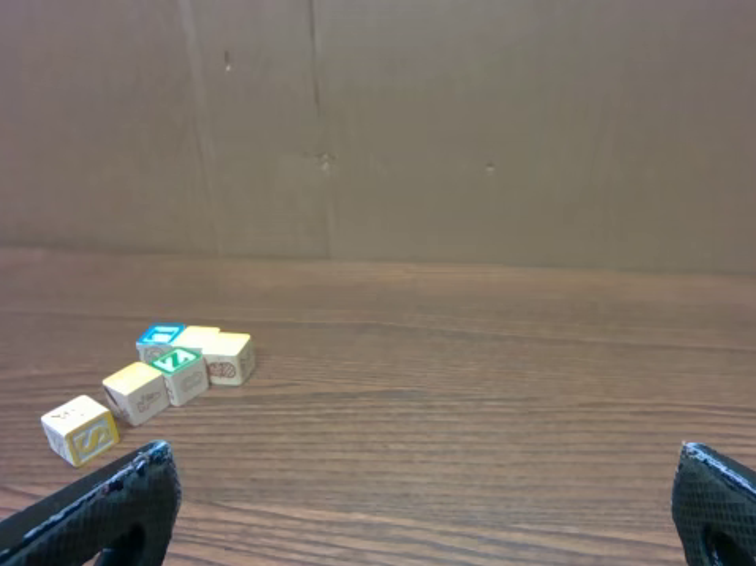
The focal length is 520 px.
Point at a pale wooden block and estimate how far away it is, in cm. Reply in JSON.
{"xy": [228, 353], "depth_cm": 40.4}
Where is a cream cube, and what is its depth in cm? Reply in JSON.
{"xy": [81, 429], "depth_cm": 33.0}
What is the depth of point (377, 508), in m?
0.307
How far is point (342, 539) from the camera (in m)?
0.287
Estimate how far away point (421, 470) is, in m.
0.334
